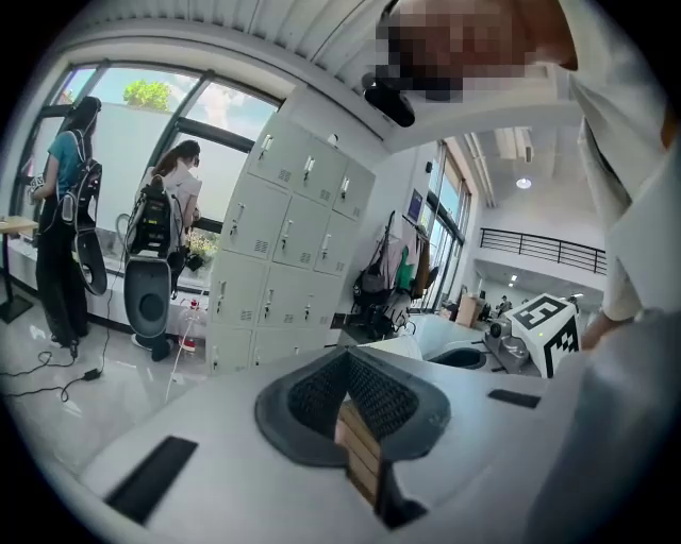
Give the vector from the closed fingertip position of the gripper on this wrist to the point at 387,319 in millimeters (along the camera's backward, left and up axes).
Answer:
(-1769, -550, -552)

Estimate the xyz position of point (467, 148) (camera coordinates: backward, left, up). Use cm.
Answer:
(-330.0, -368.7, 360.3)

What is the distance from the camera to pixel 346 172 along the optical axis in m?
1.10

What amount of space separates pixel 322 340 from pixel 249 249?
95.5 centimetres

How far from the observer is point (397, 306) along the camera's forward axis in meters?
2.12

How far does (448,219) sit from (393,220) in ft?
10.03

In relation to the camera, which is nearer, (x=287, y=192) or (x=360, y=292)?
(x=287, y=192)

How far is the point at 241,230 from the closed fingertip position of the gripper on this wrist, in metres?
0.96

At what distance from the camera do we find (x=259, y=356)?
1030 mm

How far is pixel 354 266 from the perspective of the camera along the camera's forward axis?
6.249 ft

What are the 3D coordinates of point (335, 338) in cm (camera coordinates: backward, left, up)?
(-185.6, 8.0, -83.2)

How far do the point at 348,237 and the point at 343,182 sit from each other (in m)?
0.42

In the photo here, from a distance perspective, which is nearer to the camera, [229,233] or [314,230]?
[229,233]

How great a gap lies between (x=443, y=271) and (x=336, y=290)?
14.060 ft

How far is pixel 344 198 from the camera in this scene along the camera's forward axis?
113.7 cm

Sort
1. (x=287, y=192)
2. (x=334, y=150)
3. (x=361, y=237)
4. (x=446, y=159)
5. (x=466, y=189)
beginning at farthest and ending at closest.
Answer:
(x=466, y=189)
(x=446, y=159)
(x=361, y=237)
(x=334, y=150)
(x=287, y=192)

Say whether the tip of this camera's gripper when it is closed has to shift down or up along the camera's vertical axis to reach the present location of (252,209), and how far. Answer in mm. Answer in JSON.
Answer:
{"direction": "up", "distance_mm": 403}

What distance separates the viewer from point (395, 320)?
2048 mm

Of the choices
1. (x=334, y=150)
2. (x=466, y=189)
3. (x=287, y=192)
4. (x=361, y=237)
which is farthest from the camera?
(x=466, y=189)

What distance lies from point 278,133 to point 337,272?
3.473ft

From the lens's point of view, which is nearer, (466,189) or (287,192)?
(287,192)

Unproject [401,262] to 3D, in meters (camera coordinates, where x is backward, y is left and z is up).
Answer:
(-1.792, -0.688, 0.083)

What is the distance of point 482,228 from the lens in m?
5.23

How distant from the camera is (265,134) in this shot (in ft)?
2.42

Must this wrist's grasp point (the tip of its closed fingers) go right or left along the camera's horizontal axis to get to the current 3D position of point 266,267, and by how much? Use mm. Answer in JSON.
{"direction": "left", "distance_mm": 482}

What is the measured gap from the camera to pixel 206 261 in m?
1.29

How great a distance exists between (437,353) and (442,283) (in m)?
5.13
